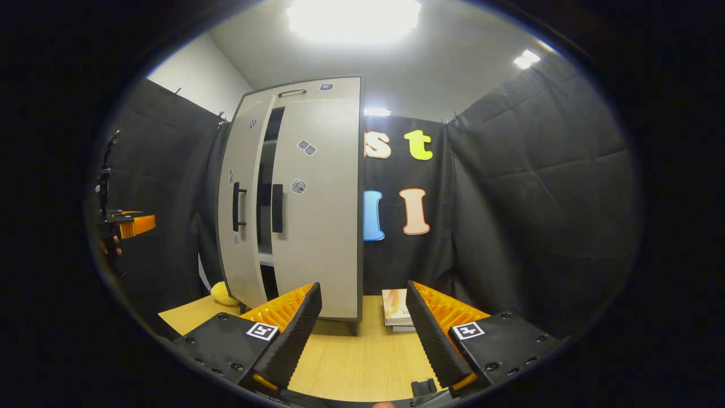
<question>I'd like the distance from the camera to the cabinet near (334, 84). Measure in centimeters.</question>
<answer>58.6 cm</answer>
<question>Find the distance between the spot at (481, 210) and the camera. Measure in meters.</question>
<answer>0.823 m</answer>
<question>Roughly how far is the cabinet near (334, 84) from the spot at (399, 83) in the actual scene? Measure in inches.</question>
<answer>32.6 in</answer>
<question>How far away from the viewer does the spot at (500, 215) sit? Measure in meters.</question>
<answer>0.684 m</answer>
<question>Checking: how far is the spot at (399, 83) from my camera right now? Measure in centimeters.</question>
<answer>107.6 cm</answer>
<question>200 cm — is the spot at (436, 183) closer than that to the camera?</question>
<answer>yes</answer>
